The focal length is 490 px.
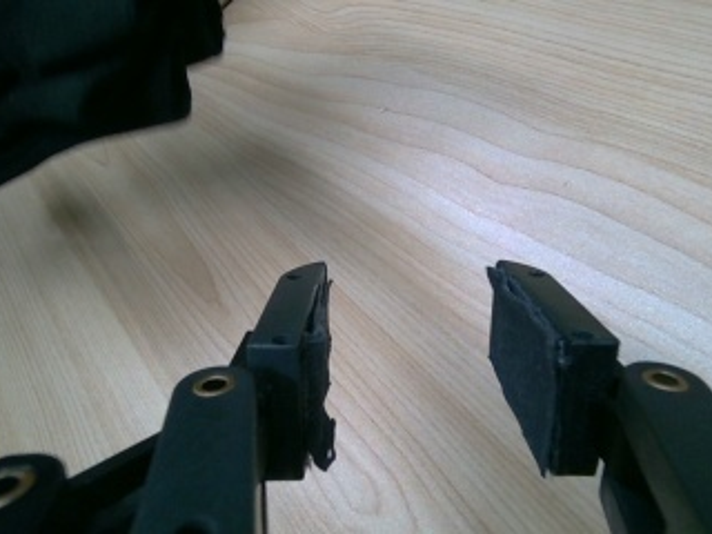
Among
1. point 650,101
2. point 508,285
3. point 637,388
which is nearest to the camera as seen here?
point 637,388

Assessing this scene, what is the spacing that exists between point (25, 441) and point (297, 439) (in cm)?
18.7

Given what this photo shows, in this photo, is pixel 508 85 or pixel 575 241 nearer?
pixel 575 241

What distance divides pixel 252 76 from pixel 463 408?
217 mm

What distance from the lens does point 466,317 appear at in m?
0.159

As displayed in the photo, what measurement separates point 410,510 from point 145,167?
0.222 metres

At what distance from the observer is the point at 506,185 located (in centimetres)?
17.7

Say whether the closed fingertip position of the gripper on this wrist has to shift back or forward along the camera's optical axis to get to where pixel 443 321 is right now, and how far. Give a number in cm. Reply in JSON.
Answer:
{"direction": "forward", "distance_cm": 4.9}

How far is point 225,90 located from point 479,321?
0.666 feet

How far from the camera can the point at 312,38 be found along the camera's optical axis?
0.269m

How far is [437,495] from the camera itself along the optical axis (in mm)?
136

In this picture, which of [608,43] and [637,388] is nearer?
[637,388]

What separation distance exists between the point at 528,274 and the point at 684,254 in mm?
85

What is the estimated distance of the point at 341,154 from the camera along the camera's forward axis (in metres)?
0.217

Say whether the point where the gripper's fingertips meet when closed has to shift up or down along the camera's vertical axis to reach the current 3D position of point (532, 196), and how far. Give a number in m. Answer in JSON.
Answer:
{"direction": "up", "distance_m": 0.032}

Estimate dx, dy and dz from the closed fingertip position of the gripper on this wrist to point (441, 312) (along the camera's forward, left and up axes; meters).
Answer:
(0.051, -0.017, -0.009)

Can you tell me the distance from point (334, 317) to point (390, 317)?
21 millimetres

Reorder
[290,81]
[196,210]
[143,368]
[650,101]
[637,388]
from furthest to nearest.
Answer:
[290,81], [196,210], [143,368], [650,101], [637,388]

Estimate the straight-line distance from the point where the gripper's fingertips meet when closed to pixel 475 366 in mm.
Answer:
52

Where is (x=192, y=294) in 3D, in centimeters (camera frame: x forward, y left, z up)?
(20.9, 7.0, -1.2)

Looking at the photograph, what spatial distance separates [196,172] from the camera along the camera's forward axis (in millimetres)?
249

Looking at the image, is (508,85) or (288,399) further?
(508,85)

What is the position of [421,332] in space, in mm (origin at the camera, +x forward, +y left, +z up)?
(162, -22, -22)

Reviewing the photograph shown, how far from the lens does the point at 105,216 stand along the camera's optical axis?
259 millimetres

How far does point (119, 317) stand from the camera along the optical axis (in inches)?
8.62

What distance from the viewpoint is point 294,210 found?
21.1 cm

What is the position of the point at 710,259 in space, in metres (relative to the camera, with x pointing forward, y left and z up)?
(0.139, -0.105, 0.002)
